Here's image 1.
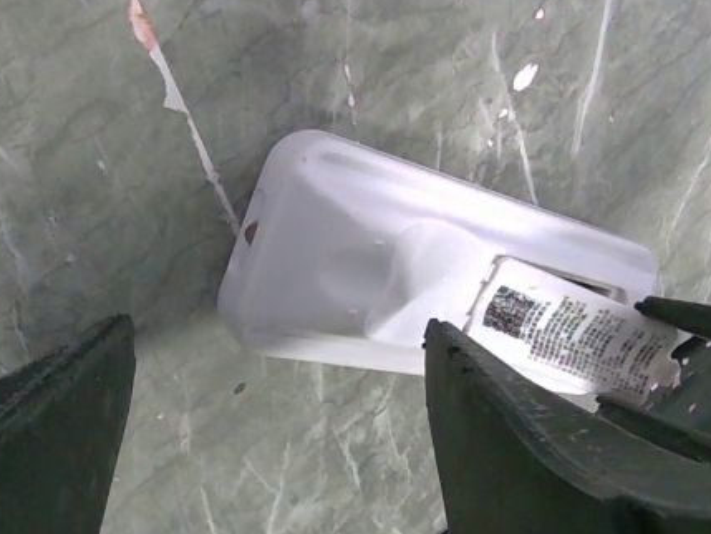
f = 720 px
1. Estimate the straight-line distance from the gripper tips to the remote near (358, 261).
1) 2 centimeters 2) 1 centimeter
1
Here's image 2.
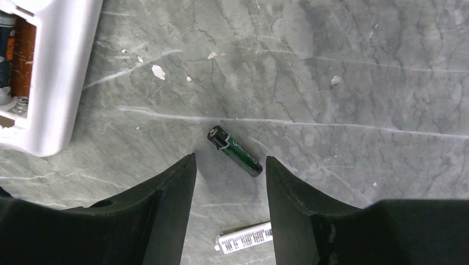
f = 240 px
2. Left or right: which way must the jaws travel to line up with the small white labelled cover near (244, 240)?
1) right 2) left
1
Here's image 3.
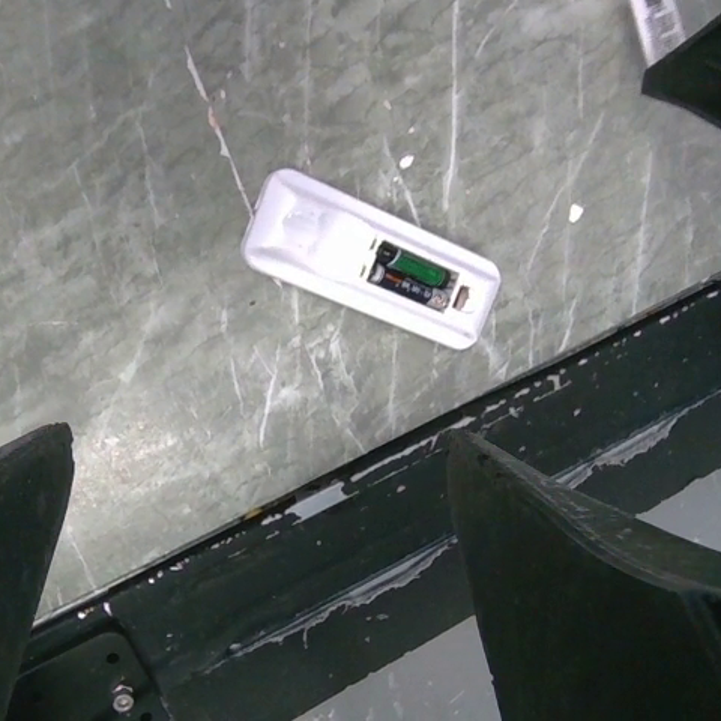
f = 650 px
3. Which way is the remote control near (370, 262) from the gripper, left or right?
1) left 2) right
2
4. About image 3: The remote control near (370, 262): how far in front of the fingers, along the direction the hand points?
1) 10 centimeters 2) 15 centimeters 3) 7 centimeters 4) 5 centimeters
2
